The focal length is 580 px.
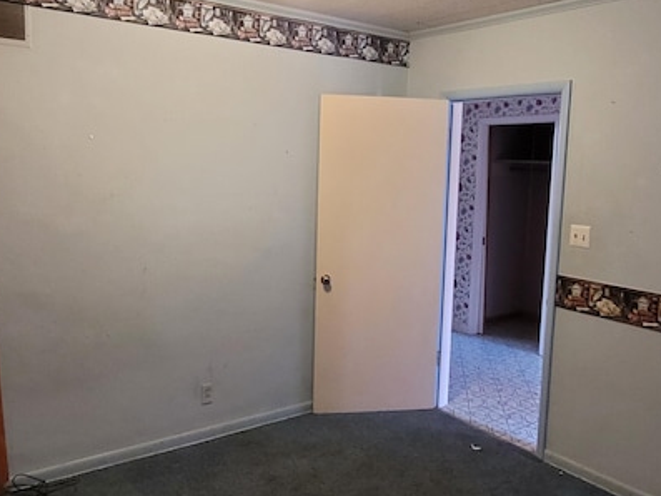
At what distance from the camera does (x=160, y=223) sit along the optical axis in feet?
9.88

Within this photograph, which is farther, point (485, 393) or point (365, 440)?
point (485, 393)

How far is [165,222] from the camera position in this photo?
9.93ft

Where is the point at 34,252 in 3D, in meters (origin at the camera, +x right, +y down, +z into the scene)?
(-1.35, 0.02, 2.68)

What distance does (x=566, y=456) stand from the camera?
301 cm

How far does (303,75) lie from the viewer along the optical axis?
11.1 ft

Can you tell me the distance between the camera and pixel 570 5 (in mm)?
2820

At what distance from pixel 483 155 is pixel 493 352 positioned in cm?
188

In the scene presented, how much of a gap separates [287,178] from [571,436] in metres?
2.10

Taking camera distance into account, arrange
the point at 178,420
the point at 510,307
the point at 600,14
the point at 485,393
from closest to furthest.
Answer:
the point at 600,14
the point at 178,420
the point at 485,393
the point at 510,307

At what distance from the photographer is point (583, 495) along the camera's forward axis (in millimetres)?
2781

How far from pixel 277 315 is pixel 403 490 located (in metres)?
1.23

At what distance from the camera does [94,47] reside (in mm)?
2722

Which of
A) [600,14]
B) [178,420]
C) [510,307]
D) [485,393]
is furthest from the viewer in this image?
[510,307]

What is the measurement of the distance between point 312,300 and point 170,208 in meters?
1.08

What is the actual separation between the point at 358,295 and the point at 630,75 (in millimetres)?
1894

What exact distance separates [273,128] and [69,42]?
1117 mm

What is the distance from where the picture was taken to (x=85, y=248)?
2807mm

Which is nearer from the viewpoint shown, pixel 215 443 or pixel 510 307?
pixel 215 443

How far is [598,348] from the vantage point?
283cm

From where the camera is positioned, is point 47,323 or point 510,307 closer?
point 47,323

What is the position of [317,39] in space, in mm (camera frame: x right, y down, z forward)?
(-76, -1240, 3420)

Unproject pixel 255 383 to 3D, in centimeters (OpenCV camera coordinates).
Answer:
(-44, 81, 347)
